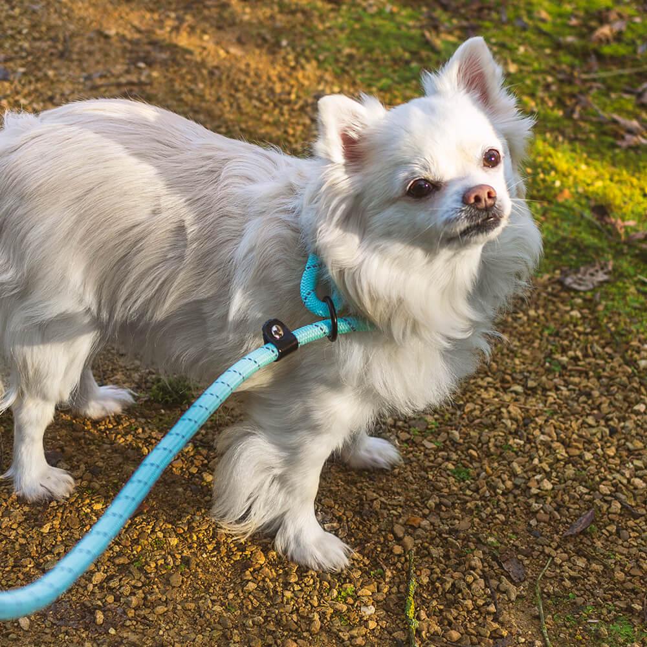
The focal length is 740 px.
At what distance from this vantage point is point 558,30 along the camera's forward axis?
21.4 feet

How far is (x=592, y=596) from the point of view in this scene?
3.01m

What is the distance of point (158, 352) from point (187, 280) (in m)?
0.44

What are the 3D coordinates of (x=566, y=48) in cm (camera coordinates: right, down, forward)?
(210, -238, 640)

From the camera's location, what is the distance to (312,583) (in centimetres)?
301

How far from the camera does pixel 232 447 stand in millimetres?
3057

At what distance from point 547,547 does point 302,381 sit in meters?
1.36

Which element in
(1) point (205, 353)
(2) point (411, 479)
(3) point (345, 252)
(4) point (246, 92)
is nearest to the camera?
(3) point (345, 252)

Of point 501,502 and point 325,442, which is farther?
point 501,502

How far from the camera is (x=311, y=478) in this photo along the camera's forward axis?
2.99 metres

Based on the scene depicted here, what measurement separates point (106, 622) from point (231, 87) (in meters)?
4.09

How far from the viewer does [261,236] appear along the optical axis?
2.66m

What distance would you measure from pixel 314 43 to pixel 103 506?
436 centimetres

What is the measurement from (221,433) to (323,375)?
28.5 inches

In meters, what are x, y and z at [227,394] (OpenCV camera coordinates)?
(-0.27, 0.20, 2.10)

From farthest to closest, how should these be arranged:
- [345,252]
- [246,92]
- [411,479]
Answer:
1. [246,92]
2. [411,479]
3. [345,252]

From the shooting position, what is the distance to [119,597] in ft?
9.37

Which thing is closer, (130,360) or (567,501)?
(567,501)

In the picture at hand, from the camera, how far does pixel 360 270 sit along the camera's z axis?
97.8 inches

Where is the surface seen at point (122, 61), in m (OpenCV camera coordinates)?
(-1.55, -2.02, 5.69)

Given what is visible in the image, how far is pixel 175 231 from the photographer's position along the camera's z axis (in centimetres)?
280

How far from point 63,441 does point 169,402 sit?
0.55 m

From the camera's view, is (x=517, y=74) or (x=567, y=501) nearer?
(x=567, y=501)
